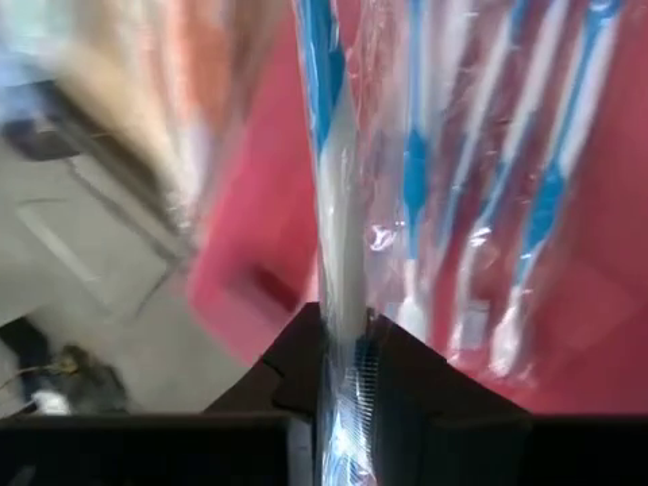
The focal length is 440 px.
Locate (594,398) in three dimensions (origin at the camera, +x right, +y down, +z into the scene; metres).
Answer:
(0.124, 0.072, 0.205)

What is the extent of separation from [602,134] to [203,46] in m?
0.19

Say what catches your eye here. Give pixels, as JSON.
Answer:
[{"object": "wrapped blue toothbrush", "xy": [327, 203]}]

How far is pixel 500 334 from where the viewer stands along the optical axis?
0.21m

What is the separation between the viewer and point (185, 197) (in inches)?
10.21

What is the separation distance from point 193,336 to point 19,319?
1.68 m

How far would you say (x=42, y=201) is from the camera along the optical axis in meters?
2.10

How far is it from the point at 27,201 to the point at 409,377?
262.8 centimetres

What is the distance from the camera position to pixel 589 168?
0.605ft

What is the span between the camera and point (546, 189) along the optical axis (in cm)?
18.5

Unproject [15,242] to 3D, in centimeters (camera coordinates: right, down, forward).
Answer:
(-178.3, -0.4, 241.0)

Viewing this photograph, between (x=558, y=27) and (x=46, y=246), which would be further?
(x=46, y=246)

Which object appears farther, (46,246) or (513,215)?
(46,246)

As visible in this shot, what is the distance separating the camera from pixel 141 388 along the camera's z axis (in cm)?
230.5

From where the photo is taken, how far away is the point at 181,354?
198.9 centimetres

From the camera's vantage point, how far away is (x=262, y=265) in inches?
11.33

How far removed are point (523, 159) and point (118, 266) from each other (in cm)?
207.3

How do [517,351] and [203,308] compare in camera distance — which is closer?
[517,351]
